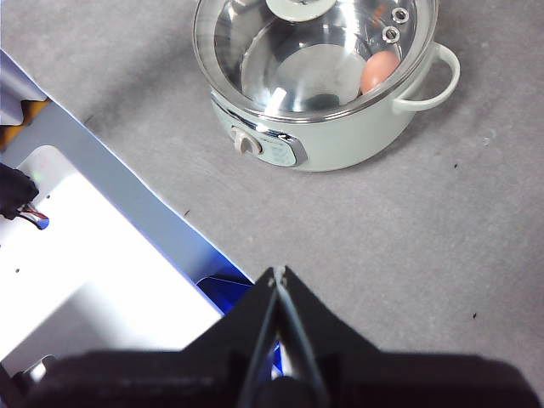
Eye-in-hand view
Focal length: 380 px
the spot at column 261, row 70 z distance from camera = 48.9 centimetres
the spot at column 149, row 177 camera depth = 51.8 centimetres
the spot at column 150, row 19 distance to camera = 60.6 centimetres
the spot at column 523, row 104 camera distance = 45.4 centimetres
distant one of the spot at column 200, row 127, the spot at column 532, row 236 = the spot at column 200, row 127
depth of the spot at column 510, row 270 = 40.2 centimetres
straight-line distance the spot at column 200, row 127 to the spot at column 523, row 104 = 40.4 centimetres
